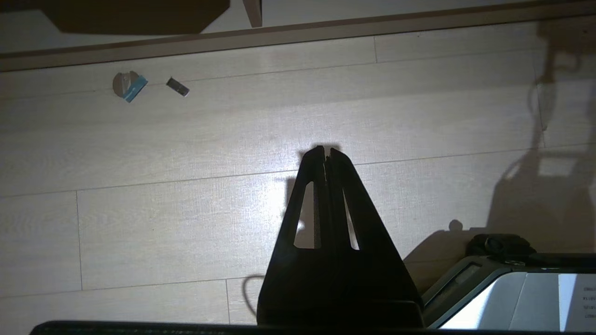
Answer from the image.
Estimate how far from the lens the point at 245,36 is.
About 54.5 centimeters.
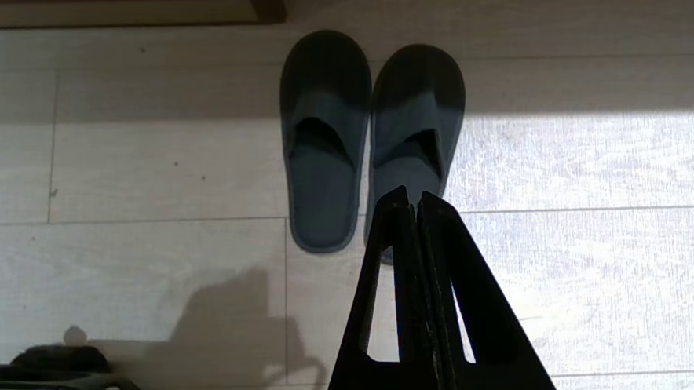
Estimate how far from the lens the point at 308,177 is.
About 60.6 centimeters.
